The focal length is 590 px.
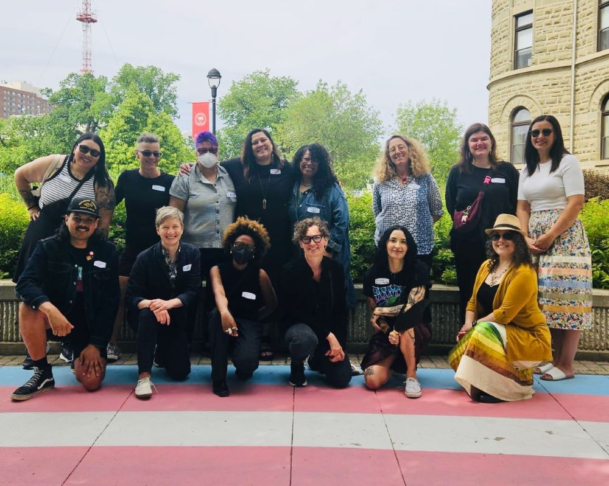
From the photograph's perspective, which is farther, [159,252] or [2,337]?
[2,337]

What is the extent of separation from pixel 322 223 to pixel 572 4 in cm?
1934

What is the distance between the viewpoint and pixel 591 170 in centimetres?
1864

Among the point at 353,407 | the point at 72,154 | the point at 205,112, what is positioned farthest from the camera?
the point at 205,112

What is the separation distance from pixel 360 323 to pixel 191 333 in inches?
67.0

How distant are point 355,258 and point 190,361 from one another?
2.09 meters

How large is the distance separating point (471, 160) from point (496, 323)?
5.30 feet

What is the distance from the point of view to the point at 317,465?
3.36 metres

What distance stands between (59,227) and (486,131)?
386 centimetres

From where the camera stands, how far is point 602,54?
18.9m

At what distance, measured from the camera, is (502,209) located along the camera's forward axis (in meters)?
5.35

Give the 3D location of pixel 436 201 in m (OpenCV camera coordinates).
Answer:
(1.25, -0.40, 5.57)

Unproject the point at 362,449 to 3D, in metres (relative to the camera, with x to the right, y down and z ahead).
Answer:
(0.35, 1.26, 3.59)

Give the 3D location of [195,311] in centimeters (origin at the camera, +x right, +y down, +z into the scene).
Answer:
(-99, 62, 533)

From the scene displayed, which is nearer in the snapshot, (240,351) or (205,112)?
(240,351)

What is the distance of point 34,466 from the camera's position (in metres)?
3.34

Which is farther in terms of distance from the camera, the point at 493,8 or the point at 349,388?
the point at 493,8

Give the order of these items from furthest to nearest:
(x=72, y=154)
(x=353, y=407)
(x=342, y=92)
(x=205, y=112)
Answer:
(x=342, y=92) → (x=205, y=112) → (x=72, y=154) → (x=353, y=407)

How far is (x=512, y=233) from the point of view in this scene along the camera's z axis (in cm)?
473

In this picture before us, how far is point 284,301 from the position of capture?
500 centimetres

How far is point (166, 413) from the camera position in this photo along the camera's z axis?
13.8ft

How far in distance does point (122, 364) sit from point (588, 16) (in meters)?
19.7

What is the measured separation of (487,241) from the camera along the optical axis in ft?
17.1
